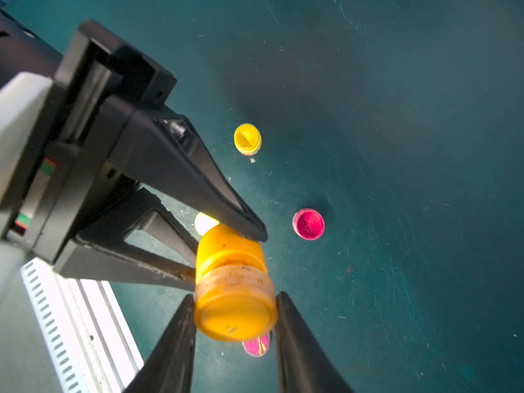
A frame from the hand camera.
I need the width of the lid. Give it in mm. Answer: The lid has a width of 32 mm.
From where this photo was taken, how far away is the lid? Give it in mm. Answer: Measured from the camera, the lid is 89 mm away.
How far is the orange paint jar from where the picture was taken? Give it in mm. Answer: From the viewpoint of this photo, the orange paint jar is 108 mm away.
